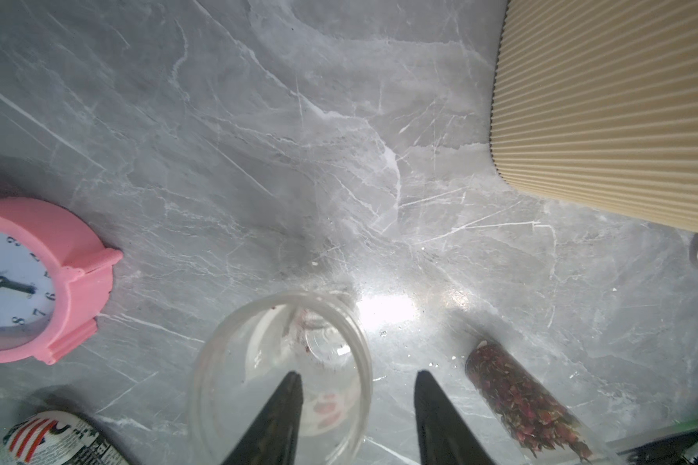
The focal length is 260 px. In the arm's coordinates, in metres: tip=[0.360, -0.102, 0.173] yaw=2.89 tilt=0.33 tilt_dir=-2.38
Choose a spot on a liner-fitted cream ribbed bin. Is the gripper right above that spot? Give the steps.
Liner-fitted cream ribbed bin: at (621, 121)
Spot straight below the gripper: (333, 261)
Offset right in the picture ≈ 0.144 m
Offset up in the picture ≈ 0.096 m
Picture right, in the arm's axes = (cos(yaw), sin(yaw)) = (cos(2.89), sin(2.89)) = (-0.969, 0.249)
Picture up, in the arm's axes = (-sin(yaw), cos(yaw)) = (-0.249, -0.969)
Move = offset right × picture right + offset up × picture up = 0.144 × (-0.969, 0.249) + 0.096 × (-0.249, -0.969) = (-0.163, -0.057) m
Goal = tip + move = (0.360, -0.102) + (-0.163, -0.057) = (0.197, -0.159) m
Length of the move = √((-0.163)² + (-0.057)²) = 0.173 m
Lined up (within 0.02 m)? 0.173 ≥ 0.02, so no
